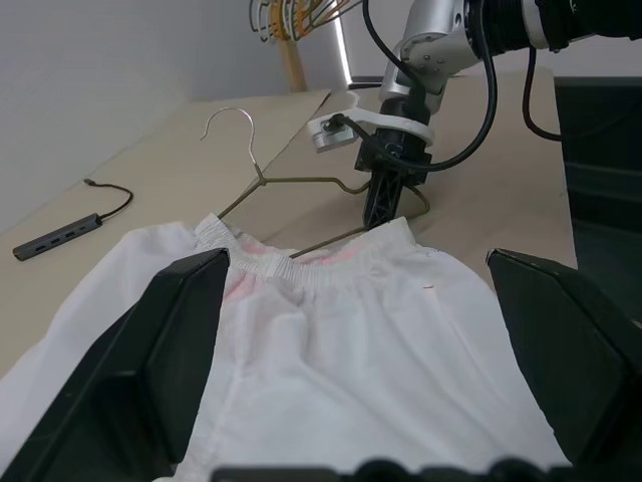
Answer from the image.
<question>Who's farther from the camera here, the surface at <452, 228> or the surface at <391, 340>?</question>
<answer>The surface at <452, 228></answer>
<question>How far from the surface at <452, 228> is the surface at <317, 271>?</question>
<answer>Approx. 14.0 cm</answer>
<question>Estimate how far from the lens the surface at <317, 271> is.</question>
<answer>Approx. 37.1 cm</answer>
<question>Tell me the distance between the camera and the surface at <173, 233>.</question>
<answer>Approx. 43.0 cm</answer>
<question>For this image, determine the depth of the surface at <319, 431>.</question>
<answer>Approx. 25.9 cm</answer>
